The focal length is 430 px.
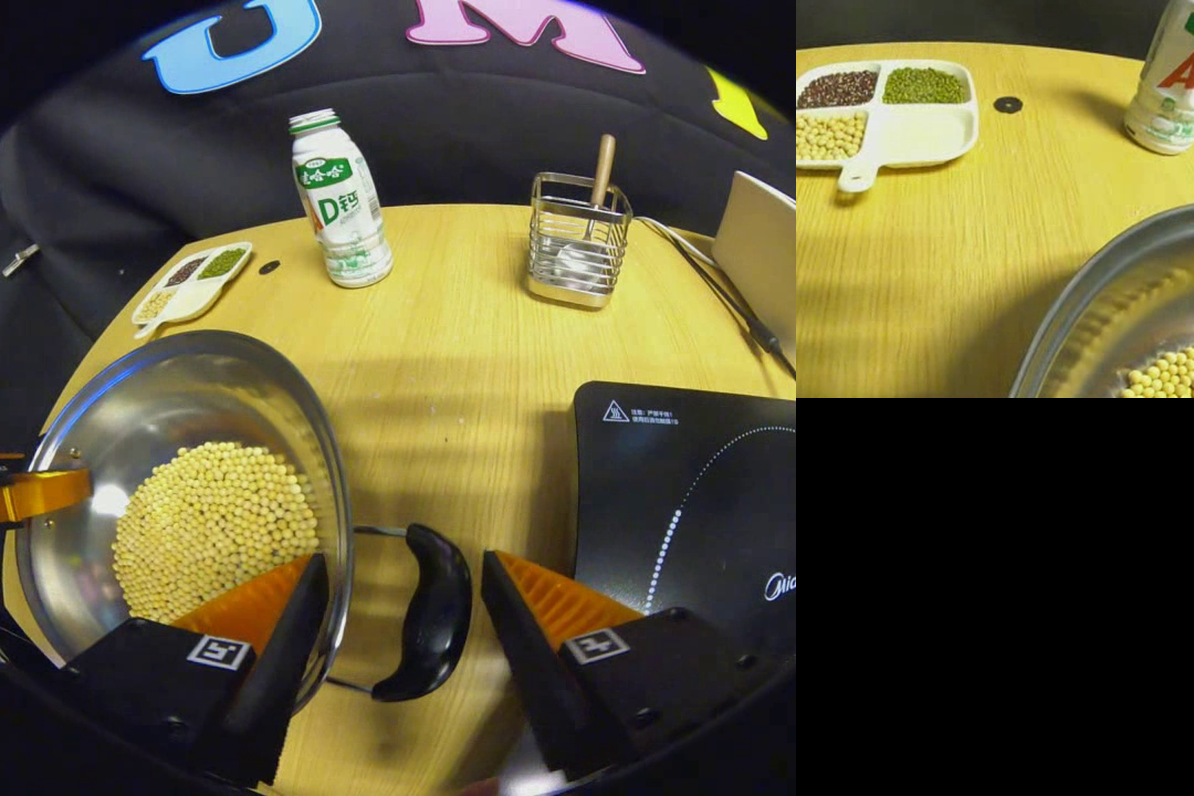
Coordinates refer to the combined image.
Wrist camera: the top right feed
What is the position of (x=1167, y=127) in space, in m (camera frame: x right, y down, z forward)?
(0.144, -0.073, 0.334)

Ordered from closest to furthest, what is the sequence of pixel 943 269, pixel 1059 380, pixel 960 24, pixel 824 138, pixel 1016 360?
pixel 1059 380, pixel 1016 360, pixel 943 269, pixel 824 138, pixel 960 24

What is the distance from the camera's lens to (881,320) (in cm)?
20.6

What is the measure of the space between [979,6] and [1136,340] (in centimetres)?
48.4

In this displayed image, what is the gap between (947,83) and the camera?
14.57 inches

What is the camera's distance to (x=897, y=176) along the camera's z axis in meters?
0.293

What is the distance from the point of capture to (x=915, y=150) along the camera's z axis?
292 mm

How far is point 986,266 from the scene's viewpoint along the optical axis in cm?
24.3

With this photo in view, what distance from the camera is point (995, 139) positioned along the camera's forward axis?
1.118 feet

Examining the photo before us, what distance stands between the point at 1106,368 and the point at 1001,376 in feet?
0.174

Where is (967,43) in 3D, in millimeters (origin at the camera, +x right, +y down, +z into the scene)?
(-27, -227, 507)

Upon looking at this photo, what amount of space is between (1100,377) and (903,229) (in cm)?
15.1

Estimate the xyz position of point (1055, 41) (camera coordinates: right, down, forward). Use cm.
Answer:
(9.0, -25.2, 55.4)

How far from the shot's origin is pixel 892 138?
29.9 cm

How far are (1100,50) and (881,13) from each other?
30.1cm

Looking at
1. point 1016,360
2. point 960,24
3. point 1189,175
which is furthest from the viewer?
point 960,24

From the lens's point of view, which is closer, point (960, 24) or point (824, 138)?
point (824, 138)

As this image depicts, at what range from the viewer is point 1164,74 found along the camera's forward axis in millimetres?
309

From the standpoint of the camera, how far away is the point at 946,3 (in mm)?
491

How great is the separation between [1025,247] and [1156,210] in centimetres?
11.3

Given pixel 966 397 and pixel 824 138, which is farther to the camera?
pixel 824 138

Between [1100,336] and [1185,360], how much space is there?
72mm

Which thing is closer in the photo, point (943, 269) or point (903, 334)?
point (903, 334)
